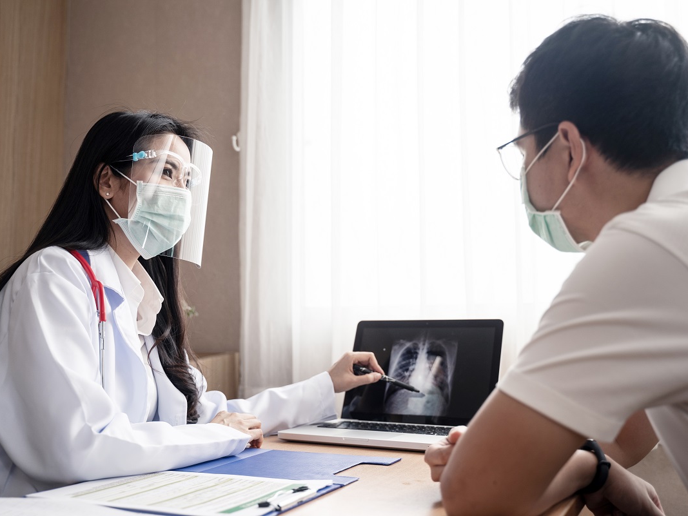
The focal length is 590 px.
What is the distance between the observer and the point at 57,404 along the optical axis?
0.98 metres

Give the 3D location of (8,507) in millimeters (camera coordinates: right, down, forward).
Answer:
(-438, 326, 770)

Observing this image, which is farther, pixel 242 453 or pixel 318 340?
pixel 318 340

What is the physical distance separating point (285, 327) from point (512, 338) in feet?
2.89

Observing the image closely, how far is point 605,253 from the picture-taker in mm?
678

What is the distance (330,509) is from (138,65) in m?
2.56

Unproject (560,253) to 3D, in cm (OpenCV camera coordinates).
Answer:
(73, -1, 200)

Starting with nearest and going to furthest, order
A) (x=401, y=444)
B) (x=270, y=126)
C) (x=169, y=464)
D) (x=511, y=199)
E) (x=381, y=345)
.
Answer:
(x=169, y=464) < (x=401, y=444) < (x=381, y=345) < (x=511, y=199) < (x=270, y=126)

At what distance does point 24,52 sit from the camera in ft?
8.92

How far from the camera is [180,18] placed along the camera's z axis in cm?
274

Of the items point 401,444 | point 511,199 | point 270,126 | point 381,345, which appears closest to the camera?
point 401,444

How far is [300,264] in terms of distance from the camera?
2381mm

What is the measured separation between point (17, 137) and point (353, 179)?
1573 millimetres

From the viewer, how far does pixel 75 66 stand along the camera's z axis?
2.93m

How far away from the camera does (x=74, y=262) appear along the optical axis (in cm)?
121

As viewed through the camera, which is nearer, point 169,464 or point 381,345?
point 169,464

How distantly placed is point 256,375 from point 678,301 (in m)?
1.92

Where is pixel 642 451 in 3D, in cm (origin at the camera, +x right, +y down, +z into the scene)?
(56, 36, 111)

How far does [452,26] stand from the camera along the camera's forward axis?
7.33ft

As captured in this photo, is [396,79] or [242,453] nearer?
[242,453]

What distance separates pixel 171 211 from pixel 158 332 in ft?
1.11

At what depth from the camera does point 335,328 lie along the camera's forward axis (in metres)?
2.23

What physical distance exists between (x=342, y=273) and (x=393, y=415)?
835mm
